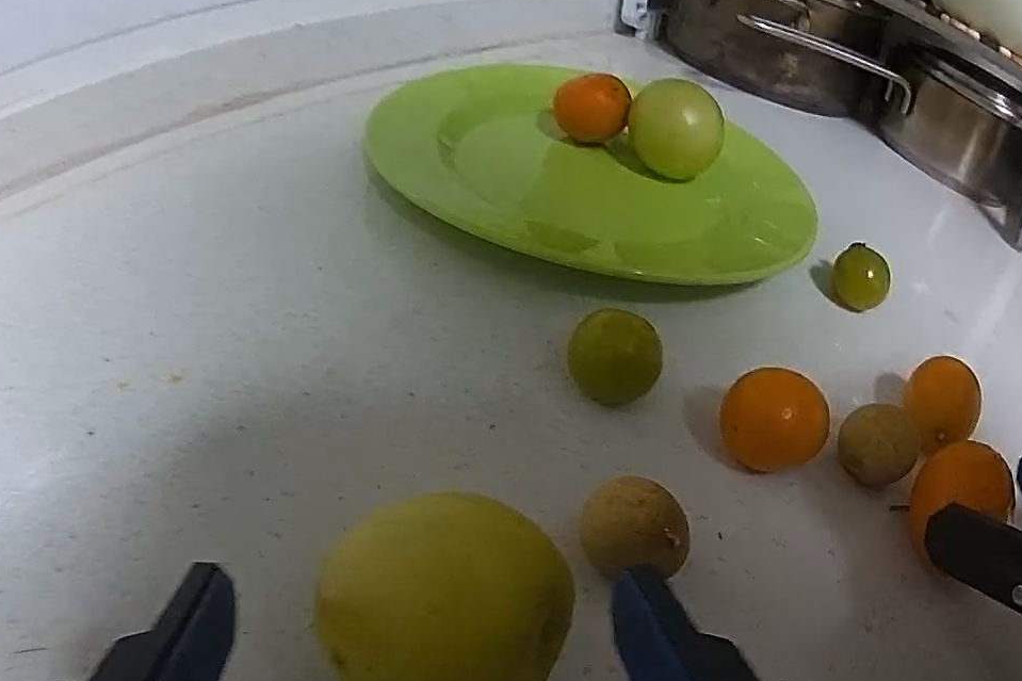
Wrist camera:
Input: Which object, the large yellow-green fruit at (444, 600) or the green fruit at (617, 345), has the smaller real-world dimensions?
Output: The green fruit.
Input: Left or right: which way does the large yellow-green fruit at (444, 600) travel to reach the green fruit at (617, 345) in this shot?
Output: Right.
Input: When the large yellow-green fruit at (444, 600) is moved over to the green fruit at (617, 345), does it end up farther from the camera or closer to it?
Output: Farther.
Input: With the green plate at (469, 143) as the destination, does the green fruit at (617, 345) travel closer to the camera or farther from the camera?
Output: Farther.
Input: I need the image direction: is the green fruit at (617, 345) up or down from the green plate at (469, 143) in this shot?
Output: Down.
Input: Vertically in the image, from the green plate at (469, 143) to the large yellow-green fruit at (444, 600): up or down?
Output: Down.
